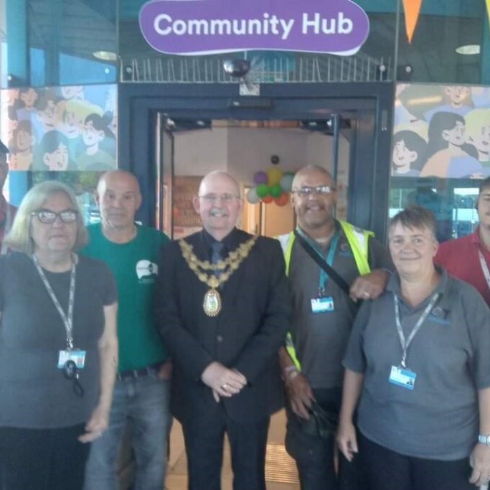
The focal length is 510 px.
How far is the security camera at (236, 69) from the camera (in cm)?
327.1
